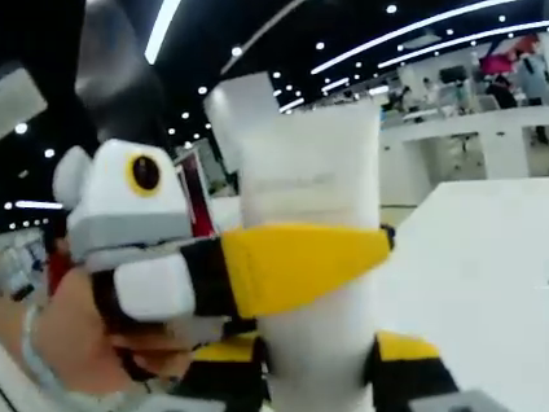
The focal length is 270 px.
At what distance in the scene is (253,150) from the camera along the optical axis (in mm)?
90

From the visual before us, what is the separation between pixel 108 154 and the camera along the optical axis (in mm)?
136

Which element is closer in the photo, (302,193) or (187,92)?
(302,193)

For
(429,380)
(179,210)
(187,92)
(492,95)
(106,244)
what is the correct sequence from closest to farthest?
(429,380)
(106,244)
(179,210)
(492,95)
(187,92)

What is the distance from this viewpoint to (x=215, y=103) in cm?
462.4

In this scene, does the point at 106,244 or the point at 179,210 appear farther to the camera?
the point at 179,210

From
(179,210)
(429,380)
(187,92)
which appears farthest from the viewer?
(187,92)

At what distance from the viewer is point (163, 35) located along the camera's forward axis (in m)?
2.072

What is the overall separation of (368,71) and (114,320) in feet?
21.744

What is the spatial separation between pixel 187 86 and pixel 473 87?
5287 millimetres

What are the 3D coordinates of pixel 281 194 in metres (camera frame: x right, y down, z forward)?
(0.002, -0.004, 0.086)

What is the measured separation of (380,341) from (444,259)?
56.1 centimetres

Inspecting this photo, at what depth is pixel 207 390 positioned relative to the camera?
0.067 m

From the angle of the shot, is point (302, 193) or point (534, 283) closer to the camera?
point (302, 193)

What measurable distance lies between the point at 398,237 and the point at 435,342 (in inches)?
16.38

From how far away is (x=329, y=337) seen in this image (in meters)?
0.082

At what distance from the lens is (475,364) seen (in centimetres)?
25.6

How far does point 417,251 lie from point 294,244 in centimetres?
65.0

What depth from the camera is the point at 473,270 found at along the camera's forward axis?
0.440 m

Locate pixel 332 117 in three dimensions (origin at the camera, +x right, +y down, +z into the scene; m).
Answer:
(0.018, -0.029, 0.083)

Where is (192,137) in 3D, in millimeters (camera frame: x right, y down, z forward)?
(-1768, -1426, 5431)

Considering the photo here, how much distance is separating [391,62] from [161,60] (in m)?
4.999

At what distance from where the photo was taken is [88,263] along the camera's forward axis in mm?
112
